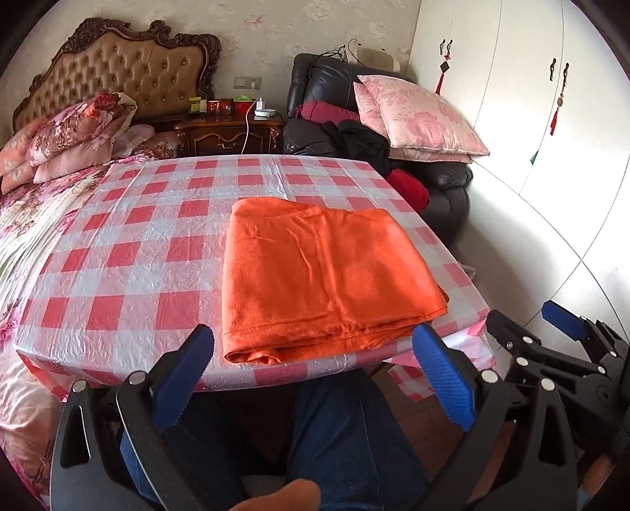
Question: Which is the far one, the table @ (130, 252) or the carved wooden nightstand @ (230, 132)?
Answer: The carved wooden nightstand, I'd say.

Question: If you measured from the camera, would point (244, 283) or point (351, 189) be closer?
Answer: Point (244, 283).

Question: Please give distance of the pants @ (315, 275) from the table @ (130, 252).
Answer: 293 millimetres or so.

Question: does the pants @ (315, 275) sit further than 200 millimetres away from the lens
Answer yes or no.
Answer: Yes.

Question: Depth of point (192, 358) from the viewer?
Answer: Its depth is about 89 millimetres.

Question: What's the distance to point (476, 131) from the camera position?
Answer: That's 894 millimetres.

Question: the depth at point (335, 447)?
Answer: Close to 235 millimetres.

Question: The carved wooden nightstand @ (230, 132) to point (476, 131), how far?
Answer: Roughly 1240 millimetres.

